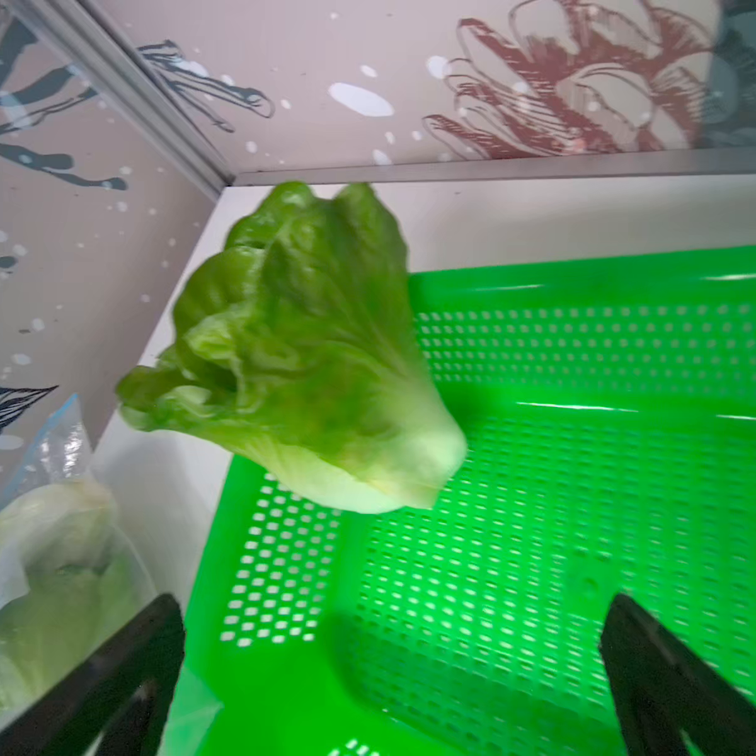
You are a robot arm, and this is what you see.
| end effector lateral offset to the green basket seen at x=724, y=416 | Right 0.182 meters |
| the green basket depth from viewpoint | 0.232 meters |
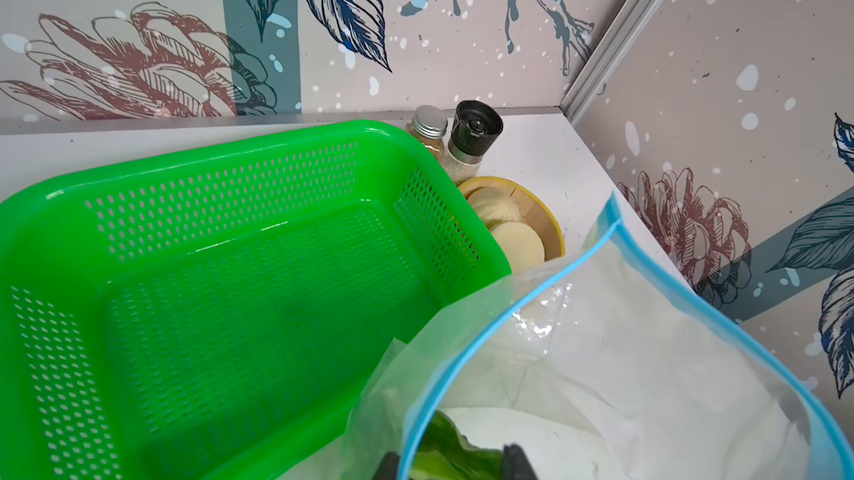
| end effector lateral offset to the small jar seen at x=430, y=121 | Left 0.022 meters |
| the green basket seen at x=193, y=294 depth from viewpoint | 0.373 meters |
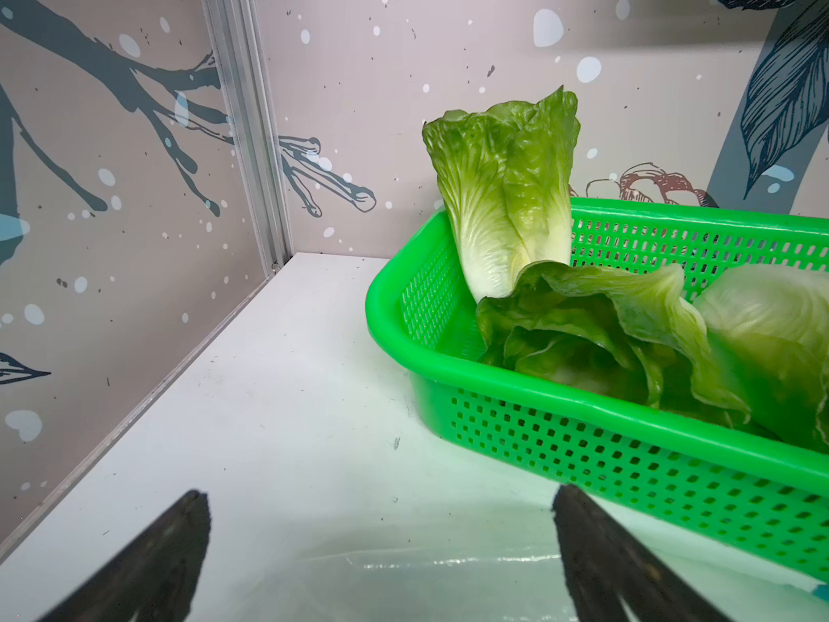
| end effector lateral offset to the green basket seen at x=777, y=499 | Right 0.172 meters |
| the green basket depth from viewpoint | 0.149 meters |
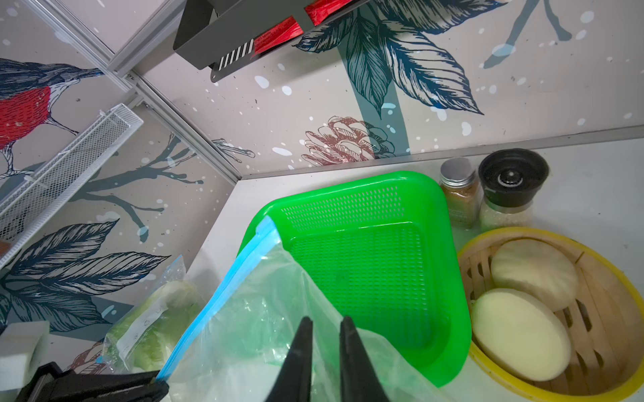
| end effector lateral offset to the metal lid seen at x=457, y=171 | Right 0.179 meters |
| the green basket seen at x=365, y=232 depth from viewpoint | 0.450 meters |
